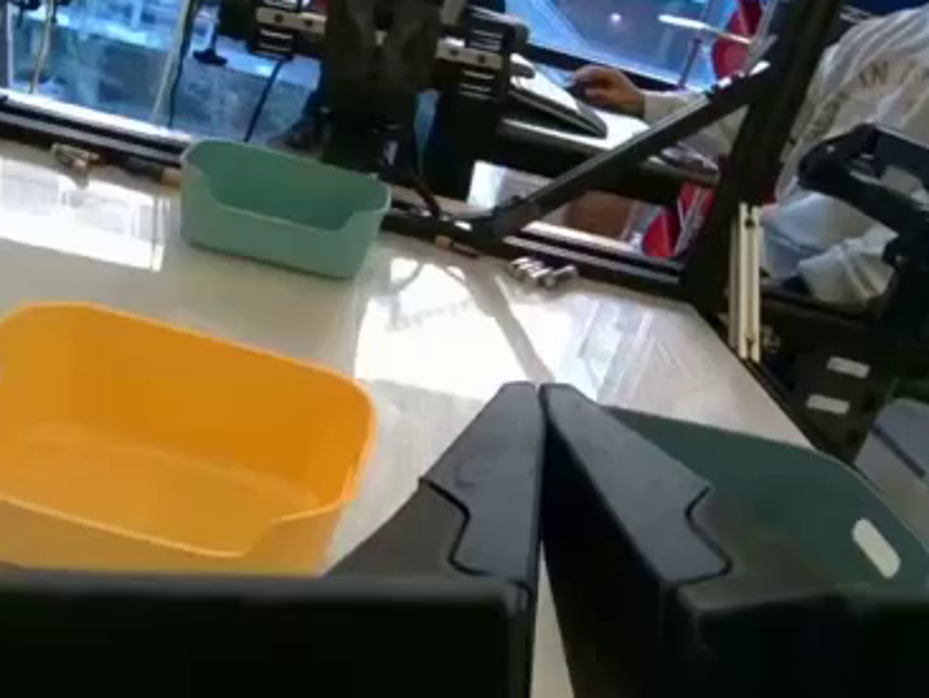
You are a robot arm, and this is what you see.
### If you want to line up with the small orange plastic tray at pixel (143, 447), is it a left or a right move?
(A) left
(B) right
(A) left

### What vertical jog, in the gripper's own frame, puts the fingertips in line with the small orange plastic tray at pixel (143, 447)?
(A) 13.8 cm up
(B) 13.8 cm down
(B) 13.8 cm down

